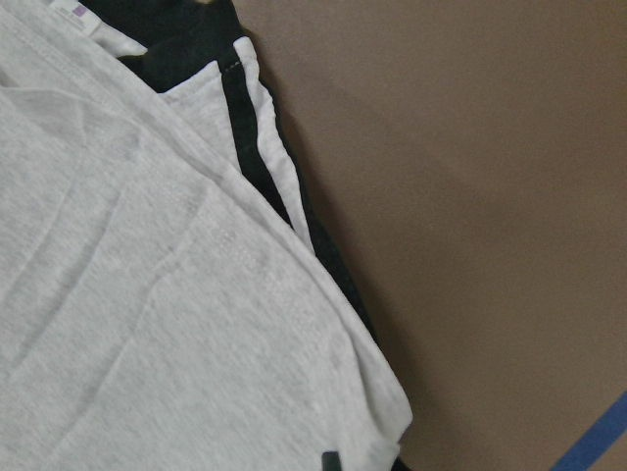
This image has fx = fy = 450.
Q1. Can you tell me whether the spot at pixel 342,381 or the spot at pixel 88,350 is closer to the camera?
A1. the spot at pixel 342,381

